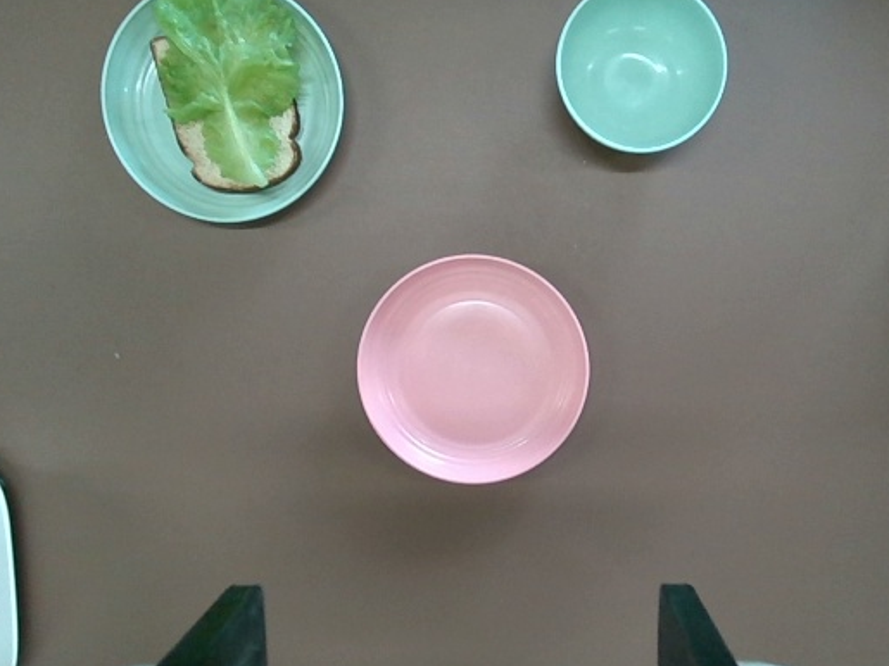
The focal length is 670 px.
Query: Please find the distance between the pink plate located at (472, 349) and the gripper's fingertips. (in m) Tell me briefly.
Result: Roughly 0.436 m.
